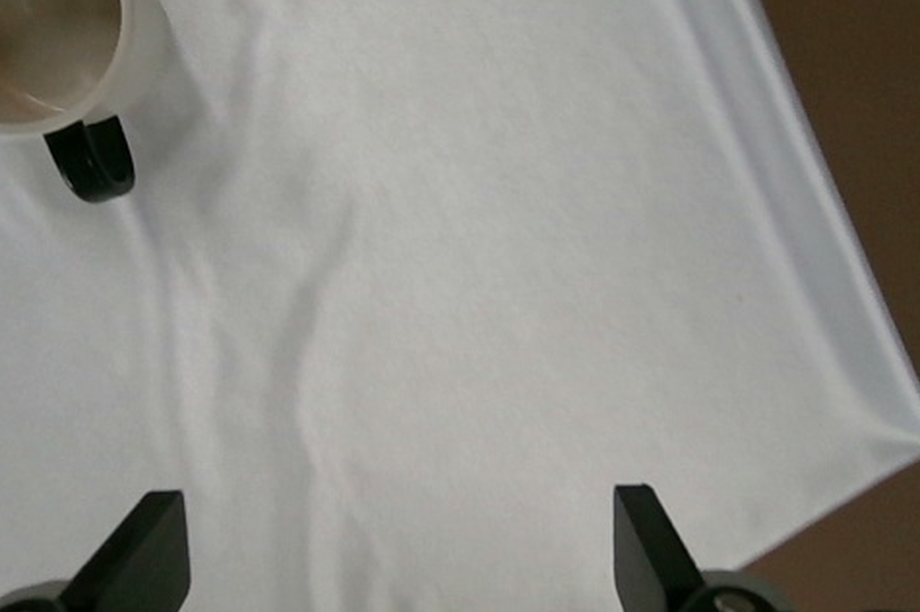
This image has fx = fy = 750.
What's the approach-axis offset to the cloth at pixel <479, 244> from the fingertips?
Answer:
24.2 centimeters.
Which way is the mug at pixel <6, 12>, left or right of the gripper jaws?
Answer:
Left.
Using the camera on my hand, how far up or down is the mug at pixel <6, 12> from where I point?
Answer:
13.6 centimeters up.
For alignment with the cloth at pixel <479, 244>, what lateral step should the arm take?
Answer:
2.8 centimeters right.
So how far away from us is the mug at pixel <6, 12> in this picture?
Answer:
33.8 centimeters.
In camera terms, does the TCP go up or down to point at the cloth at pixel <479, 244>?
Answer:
Up.
